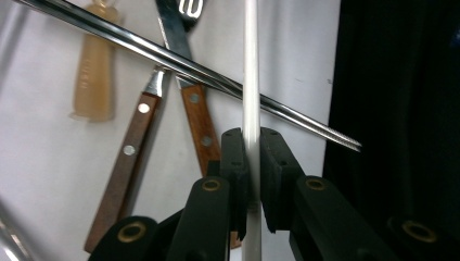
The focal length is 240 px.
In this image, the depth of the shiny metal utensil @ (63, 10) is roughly 14.5 cm.
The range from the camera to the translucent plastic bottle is 14.4 cm.
